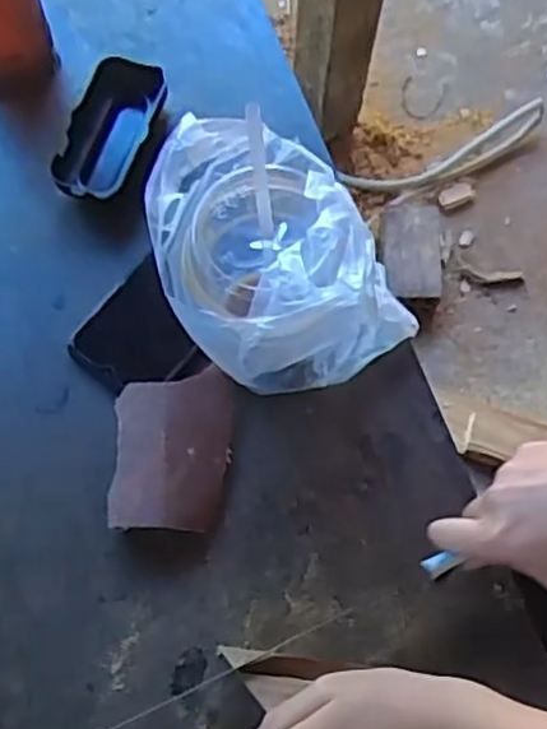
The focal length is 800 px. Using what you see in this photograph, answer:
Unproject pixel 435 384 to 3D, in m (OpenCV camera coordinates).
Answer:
(0.265, 0.042, 1.317)

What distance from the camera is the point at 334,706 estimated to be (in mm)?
393

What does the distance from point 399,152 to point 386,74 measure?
0.16 metres

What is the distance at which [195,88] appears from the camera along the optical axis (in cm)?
63.3

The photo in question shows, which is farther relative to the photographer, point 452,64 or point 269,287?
point 452,64

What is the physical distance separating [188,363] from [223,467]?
7.1cm

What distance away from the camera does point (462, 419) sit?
1.28m

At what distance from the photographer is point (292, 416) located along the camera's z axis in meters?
0.53

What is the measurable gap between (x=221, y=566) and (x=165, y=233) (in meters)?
0.20

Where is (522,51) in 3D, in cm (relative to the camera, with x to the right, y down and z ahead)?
(45.7, -55.1, 160.1)

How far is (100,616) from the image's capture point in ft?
1.56

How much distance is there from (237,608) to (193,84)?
1.261ft

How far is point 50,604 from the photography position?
47.9 cm

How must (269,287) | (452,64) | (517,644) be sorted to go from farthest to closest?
(452,64) > (517,644) > (269,287)

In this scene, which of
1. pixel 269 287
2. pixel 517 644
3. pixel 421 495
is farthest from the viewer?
pixel 421 495

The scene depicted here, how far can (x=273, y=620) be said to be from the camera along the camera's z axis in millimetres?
477

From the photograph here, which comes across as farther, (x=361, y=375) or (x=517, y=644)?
(x=361, y=375)

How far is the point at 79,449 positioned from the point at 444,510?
241 millimetres

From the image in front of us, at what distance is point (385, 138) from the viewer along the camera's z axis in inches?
59.52

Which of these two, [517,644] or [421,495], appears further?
[421,495]

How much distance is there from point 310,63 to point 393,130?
249 millimetres

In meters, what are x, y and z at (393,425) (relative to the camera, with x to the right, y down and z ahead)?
(0.080, 0.044, 0.531)

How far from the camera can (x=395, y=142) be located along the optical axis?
151.5 cm
